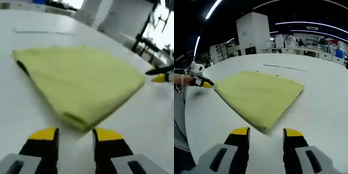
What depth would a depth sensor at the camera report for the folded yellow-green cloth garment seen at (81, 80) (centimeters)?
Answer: 21.5 cm
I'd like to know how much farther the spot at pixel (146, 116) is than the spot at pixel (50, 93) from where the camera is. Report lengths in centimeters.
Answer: 6.7 cm
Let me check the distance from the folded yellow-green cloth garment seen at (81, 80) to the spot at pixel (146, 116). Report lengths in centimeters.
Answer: 15.9 cm
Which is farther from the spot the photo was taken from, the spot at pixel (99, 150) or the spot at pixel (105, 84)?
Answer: The spot at pixel (105, 84)
